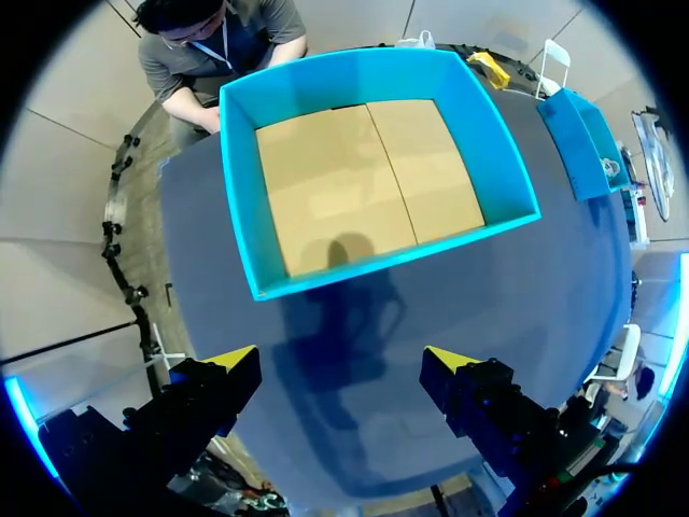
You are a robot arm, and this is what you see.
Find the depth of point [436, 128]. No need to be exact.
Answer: 350 mm
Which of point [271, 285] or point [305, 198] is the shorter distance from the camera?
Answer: point [271, 285]
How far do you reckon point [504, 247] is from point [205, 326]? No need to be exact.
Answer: 584 mm
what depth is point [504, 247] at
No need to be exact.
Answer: 357 mm
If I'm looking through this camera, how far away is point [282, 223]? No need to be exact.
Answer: 349 mm
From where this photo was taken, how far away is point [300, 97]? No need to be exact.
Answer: 294 mm
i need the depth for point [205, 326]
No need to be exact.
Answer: 354 mm
